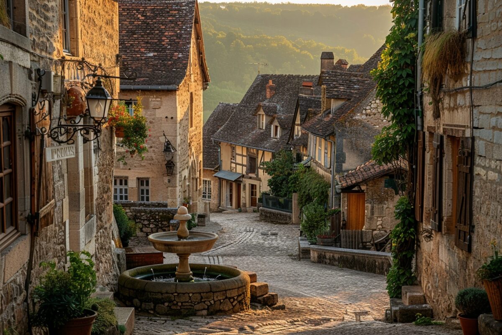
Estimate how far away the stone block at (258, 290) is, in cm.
1185.2
